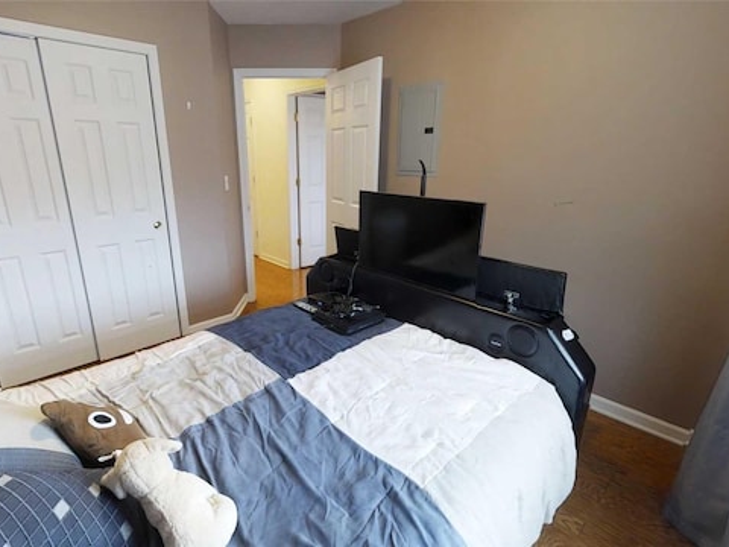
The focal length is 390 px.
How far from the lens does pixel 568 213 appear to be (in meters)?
2.25

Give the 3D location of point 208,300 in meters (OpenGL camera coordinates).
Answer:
(-1.27, -0.22, -3.05)

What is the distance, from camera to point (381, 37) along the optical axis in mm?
2905

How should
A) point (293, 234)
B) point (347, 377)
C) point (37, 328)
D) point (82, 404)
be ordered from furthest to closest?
point (293, 234) > point (37, 328) > point (347, 377) > point (82, 404)

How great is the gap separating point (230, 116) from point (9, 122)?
1.48 meters

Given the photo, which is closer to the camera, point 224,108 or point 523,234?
point 523,234

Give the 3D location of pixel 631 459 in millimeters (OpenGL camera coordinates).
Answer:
(1231, -872, -1955)

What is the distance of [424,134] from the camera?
2.80 metres

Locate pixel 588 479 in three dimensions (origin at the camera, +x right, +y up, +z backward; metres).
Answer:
(0.96, -0.90, -1.81)

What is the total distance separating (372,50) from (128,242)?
2.27 m

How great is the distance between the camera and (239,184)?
3.28 metres

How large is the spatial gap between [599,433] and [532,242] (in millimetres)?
1068

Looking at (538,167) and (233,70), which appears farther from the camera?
(233,70)

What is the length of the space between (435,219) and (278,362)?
94cm

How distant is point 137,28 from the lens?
229cm

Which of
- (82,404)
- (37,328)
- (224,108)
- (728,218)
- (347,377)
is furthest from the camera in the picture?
(224,108)

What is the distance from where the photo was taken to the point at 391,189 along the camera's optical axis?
3.12 m

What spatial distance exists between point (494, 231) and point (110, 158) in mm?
2482

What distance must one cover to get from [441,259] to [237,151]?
2207 mm

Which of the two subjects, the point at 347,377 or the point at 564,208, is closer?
the point at 347,377

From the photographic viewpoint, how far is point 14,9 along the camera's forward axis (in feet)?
6.11

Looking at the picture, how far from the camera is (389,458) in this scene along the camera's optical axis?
1029 millimetres

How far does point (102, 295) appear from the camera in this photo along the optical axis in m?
2.46
